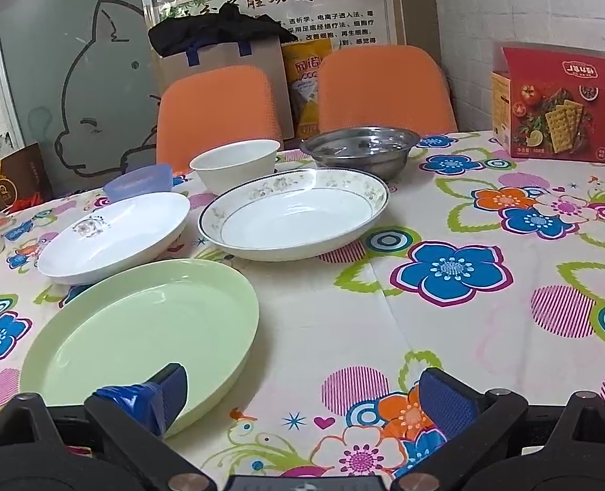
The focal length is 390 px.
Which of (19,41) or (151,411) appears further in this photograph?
(19,41)

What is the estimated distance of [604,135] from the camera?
40.8cm

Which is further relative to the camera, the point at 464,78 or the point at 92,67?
the point at 92,67

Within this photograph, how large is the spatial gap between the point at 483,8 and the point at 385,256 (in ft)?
3.184

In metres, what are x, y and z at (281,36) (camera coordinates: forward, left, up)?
(1.169, 0.072, 0.693)

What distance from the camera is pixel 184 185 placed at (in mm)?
549

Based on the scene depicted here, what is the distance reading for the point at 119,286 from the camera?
30.3 centimetres

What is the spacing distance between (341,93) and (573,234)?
2.629ft

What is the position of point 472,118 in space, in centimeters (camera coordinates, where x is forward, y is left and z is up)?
(113.9, -54.3, 41.7)

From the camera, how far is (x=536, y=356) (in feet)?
0.616

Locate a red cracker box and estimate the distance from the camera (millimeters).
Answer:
(571, 106), 409 millimeters

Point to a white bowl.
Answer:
(235,164)

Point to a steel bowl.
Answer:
(360, 149)

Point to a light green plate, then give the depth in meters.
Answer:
(139, 340), 0.256 meters

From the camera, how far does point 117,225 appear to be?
0.435 metres

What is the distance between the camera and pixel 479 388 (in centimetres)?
18.0

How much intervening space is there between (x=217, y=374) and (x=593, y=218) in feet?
1.187

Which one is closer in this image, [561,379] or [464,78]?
[561,379]

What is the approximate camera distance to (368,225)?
30.1 centimetres

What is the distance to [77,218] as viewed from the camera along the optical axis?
0.532 meters

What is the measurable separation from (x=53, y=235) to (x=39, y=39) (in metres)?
1.471

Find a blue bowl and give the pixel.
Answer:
(140, 181)
